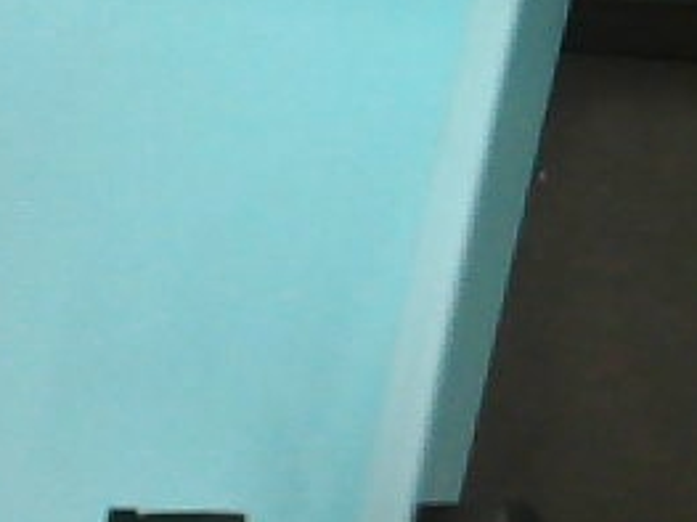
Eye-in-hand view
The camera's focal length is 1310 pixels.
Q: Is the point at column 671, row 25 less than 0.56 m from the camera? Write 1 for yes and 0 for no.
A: 0
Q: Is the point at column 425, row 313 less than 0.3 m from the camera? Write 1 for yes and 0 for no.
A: 1
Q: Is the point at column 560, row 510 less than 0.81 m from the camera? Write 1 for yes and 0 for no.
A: 1
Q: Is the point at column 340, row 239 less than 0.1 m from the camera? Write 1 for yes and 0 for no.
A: 0
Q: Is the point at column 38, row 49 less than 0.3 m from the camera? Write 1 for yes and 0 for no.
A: 1
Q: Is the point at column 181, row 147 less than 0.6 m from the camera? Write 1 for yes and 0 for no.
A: 1
